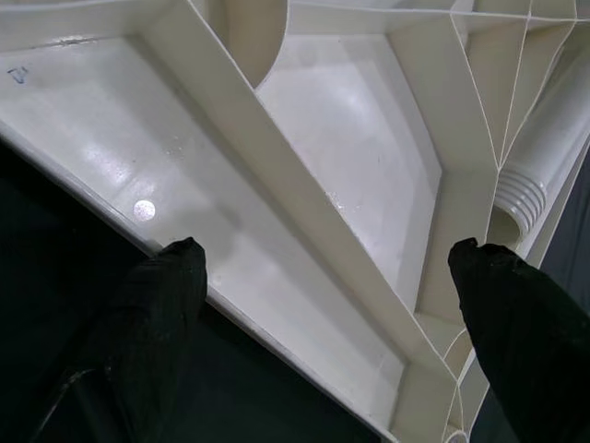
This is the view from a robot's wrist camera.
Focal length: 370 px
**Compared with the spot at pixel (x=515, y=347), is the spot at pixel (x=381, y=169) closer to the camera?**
no

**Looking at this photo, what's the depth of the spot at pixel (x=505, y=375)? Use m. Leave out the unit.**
0.076

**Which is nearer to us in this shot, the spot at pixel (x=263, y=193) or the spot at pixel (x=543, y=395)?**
spot at pixel (x=543, y=395)

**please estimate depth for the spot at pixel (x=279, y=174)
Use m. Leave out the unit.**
0.134

